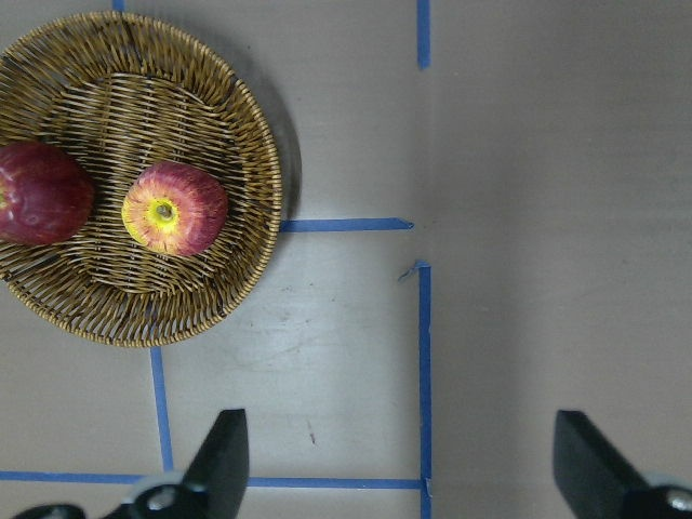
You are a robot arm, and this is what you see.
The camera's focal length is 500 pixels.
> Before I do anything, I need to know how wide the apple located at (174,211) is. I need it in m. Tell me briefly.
0.065 metres wide.
